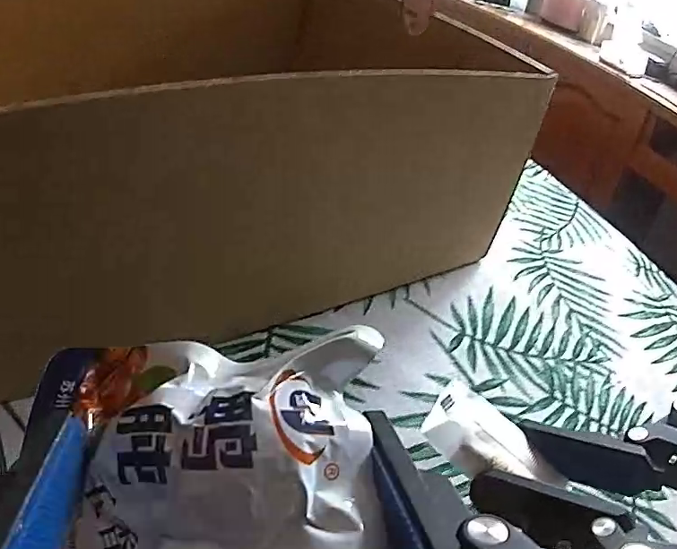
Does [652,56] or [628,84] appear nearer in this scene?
[628,84]

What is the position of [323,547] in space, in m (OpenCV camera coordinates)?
(-0.001, 0.048, 0.089)

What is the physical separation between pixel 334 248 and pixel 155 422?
0.470ft

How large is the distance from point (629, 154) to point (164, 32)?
46.12 inches

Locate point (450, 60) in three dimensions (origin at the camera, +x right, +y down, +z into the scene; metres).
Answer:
(0.071, -0.125, 0.306)

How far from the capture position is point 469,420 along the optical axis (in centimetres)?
17.8

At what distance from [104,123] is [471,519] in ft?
0.42

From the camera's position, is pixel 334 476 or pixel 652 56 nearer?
pixel 334 476

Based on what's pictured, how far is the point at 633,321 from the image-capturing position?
0.32 metres

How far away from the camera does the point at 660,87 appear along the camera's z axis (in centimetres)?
119.5

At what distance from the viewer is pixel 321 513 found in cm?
9.1

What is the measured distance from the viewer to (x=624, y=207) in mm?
1232

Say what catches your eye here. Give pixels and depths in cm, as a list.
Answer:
- white snack bag (233, 448): 9.4 cm

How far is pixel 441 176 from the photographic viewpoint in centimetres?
24.5

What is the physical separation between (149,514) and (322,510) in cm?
3.4

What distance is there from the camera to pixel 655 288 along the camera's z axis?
35.9cm

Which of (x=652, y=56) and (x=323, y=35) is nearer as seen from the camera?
(x=323, y=35)

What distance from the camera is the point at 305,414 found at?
0.328ft
